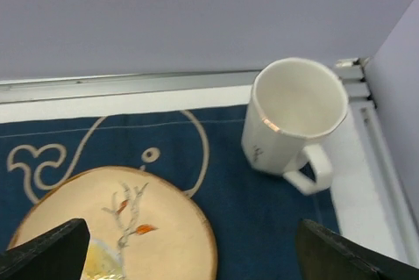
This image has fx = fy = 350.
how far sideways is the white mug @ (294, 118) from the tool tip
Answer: 10.2 centimetres right
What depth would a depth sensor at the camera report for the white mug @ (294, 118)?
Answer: 33.7 centimetres
